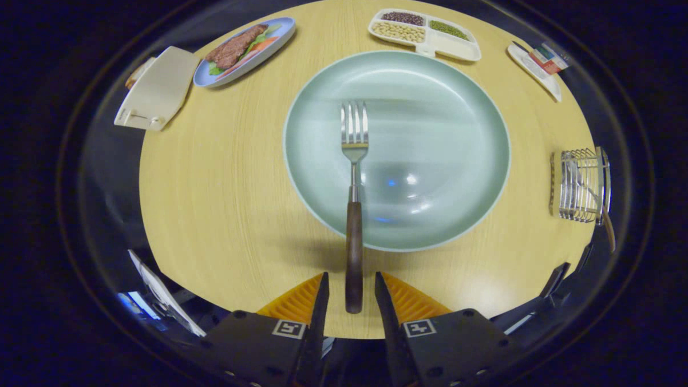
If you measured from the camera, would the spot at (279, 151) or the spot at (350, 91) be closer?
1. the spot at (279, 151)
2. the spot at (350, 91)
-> 2. the spot at (350, 91)
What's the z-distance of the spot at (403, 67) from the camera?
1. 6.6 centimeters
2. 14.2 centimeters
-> 2. 14.2 centimeters
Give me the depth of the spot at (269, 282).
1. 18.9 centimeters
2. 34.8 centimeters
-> 1. 18.9 centimeters
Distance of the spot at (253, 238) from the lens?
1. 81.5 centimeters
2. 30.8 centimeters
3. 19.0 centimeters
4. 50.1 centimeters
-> 3. 19.0 centimeters
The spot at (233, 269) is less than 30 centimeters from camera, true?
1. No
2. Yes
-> 2. Yes
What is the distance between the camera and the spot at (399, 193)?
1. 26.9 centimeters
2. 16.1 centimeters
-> 2. 16.1 centimeters
